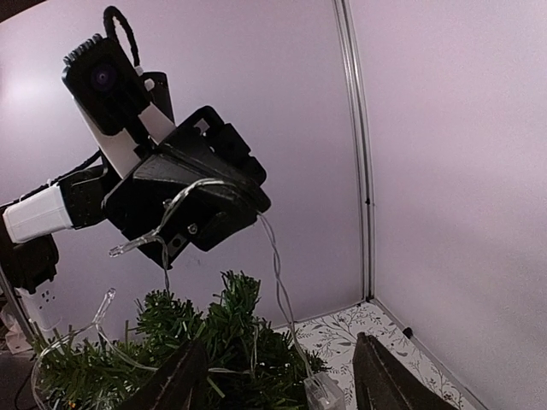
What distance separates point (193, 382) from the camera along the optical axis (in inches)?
3.22

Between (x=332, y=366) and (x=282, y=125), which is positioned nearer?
(x=332, y=366)

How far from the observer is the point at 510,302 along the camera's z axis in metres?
0.318

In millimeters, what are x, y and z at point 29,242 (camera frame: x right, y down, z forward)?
(-377, 60, 335)

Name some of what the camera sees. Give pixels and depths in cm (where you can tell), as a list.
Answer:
- string (278, 273)
- metal post (361, 154): 68.7 cm
- small clear box (325, 395)

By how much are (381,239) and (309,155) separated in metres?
0.280

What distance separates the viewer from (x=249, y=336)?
180mm

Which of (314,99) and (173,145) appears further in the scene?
(314,99)

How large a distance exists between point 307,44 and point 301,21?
61 millimetres

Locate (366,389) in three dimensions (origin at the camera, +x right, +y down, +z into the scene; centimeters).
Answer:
(3.0, 6.2, 8.0)

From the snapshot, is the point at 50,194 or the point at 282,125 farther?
the point at 282,125

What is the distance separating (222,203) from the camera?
11.9 centimetres

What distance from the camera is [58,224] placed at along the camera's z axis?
0.890 feet

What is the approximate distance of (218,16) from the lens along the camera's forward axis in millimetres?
556

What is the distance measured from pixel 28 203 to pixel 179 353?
0.345m

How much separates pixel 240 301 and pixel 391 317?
2.027 feet

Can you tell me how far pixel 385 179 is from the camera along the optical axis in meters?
0.635

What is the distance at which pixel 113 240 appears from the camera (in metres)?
0.623
